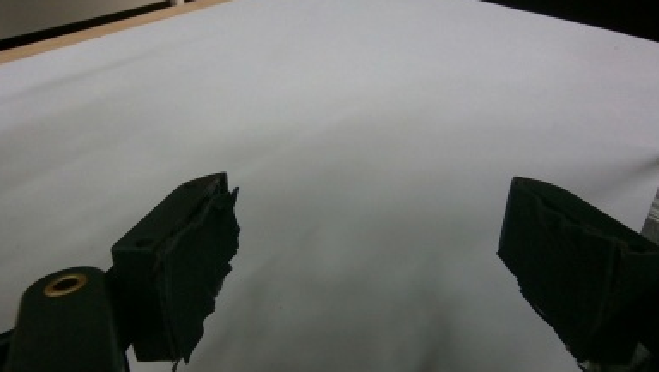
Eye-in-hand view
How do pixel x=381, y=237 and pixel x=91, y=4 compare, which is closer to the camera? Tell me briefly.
It's pixel x=381, y=237.
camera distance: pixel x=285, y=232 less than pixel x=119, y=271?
No
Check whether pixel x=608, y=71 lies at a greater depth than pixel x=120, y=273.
Yes
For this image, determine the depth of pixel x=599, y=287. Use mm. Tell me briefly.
I'd estimate 67 mm.
